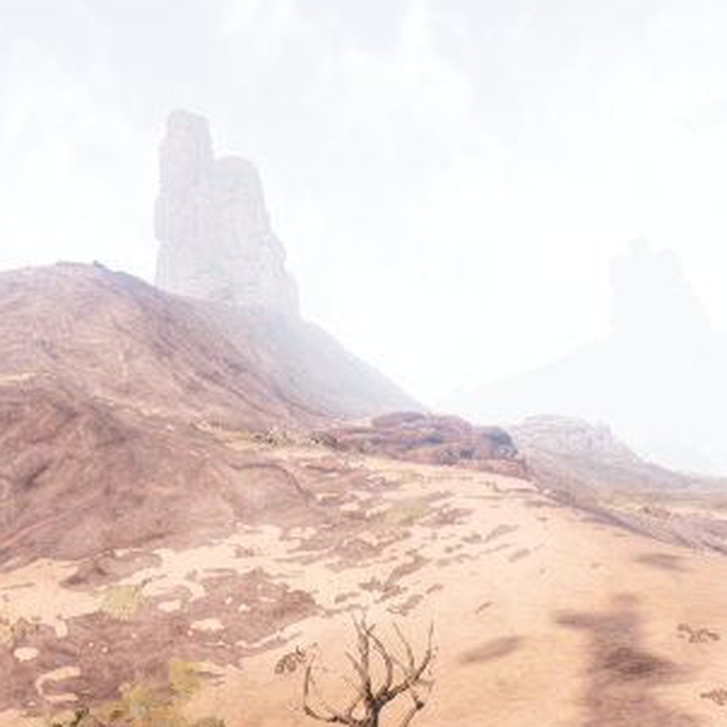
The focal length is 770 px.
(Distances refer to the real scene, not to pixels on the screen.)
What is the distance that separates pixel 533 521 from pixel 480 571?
3542 mm

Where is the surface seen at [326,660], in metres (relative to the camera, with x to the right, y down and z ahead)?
(-0.75, 5.69, 14.36)

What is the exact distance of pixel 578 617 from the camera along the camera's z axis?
14170 mm

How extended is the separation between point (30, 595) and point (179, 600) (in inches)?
161

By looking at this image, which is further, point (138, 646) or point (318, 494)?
point (318, 494)

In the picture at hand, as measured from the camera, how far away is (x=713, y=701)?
996cm

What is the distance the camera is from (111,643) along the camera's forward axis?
1551cm

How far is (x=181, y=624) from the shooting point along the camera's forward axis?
1607 centimetres

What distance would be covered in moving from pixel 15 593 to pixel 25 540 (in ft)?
13.6

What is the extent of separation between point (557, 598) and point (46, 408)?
62.0 feet

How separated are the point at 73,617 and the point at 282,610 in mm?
4565

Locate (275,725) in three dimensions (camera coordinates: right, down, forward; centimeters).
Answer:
(-139, 564, 1162)

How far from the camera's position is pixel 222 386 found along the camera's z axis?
42.9 meters

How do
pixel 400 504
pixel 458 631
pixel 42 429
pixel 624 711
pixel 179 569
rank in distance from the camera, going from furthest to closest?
pixel 42 429
pixel 400 504
pixel 179 569
pixel 458 631
pixel 624 711

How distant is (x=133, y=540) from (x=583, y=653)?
13.2 meters

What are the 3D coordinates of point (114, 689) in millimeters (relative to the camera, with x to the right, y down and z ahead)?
(-4769, 6241, 14134)

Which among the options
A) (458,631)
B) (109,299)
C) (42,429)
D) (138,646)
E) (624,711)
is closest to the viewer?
(624,711)

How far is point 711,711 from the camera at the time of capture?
966 cm

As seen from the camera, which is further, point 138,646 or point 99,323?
point 99,323

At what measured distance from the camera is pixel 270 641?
15.7 m

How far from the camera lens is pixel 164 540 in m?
20.9

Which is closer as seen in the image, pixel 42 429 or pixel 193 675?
pixel 193 675

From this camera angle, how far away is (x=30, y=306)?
138ft
